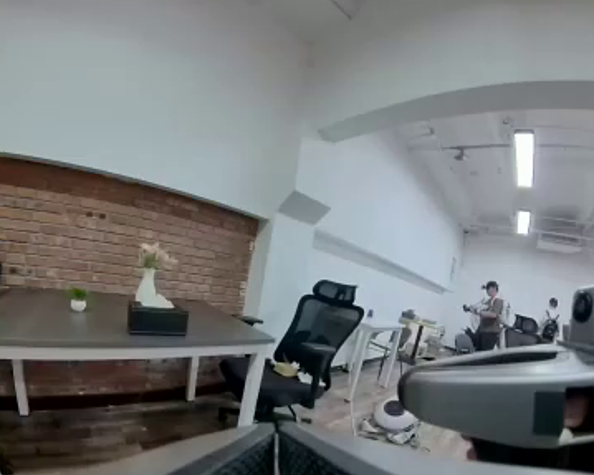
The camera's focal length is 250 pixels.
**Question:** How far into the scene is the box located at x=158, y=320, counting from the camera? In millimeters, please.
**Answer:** About 741 millimeters.

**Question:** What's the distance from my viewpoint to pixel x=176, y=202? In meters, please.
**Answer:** About 1.513 meters.

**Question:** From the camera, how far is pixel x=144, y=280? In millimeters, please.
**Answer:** About 1090 millimeters.

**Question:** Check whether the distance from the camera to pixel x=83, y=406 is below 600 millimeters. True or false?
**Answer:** False.

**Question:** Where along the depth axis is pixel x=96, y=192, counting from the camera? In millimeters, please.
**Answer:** About 1174 millimeters.

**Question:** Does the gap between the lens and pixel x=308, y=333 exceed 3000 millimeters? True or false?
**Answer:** False.

